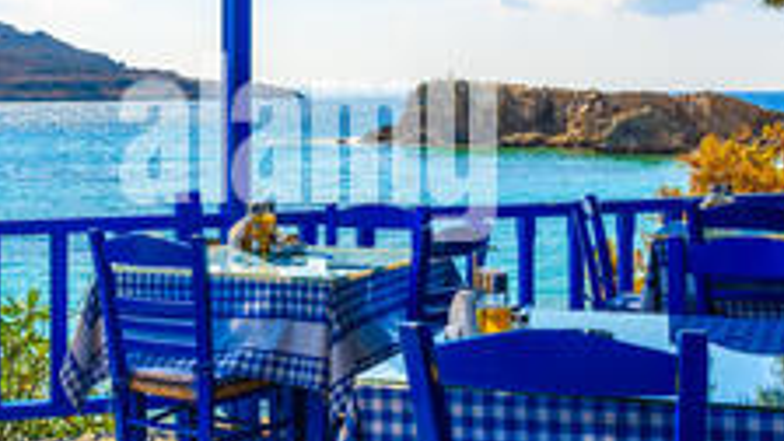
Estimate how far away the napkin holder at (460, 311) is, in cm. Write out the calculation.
Edge pixels: (460, 290), (460, 338)
True span ≈ 10.2 cm
Span in the image = 338 - 290 = 48 px
Focal length ≈ 1250 px
Depth = focal length × true span / span in the image = 1250 × 10.2 / 48 = 265.6 cm
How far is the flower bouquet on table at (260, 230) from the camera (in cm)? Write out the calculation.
Edge pixels: (227, 243), (303, 243)
True span ≈ 25.8 cm
Span in the image = 303 - 227 = 76 px
Depth = focal length × true span / span in the image = 1250 × 25.8 / 76 = 424.3 cm
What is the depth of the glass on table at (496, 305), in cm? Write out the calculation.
Edge pixels: (491, 269), (495, 333)
True span ≈ 13.6 cm
Span in the image = √((495 - 491)² + (333 - 269)²) = 64 px
Depth = focal length × true span / span in the image = 1250 × 13.6 / 64 = 265.6 cm
